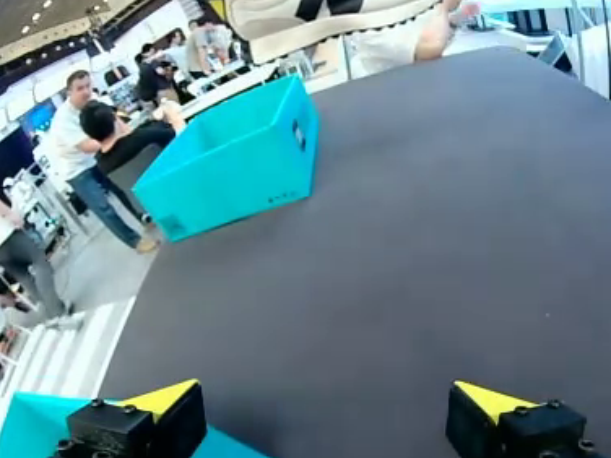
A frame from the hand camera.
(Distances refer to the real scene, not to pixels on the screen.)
- What is the direct line distance between point [478, 348] and point [444, 444]?
- 9.2 cm.
- Work out how far point [355, 125] is from the camera's viewpoint.
- 72.9 cm.
- Give the depth of point [444, 444] relative to the camera.
- 21.2 cm.
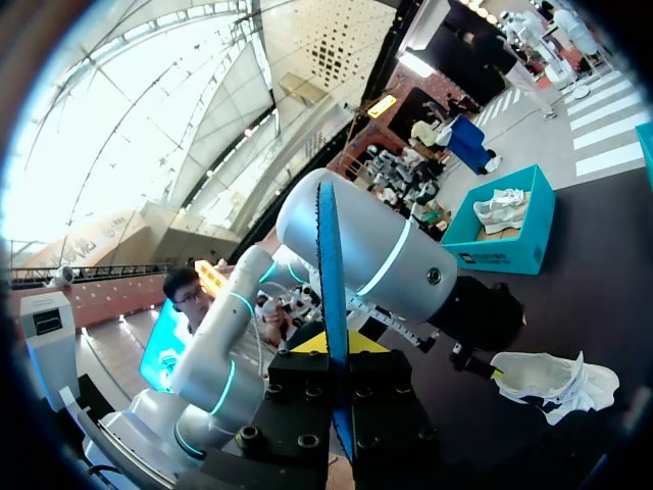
- What is the direct line distance between point [296, 139] and point [195, 104]?
- 354.5 cm.
- Work out how far point [413, 301] is from the camera's viewpoint.
- 19.4 cm.
- Give the depth of point [451, 109] relative to the camera.
- 478.4 cm.
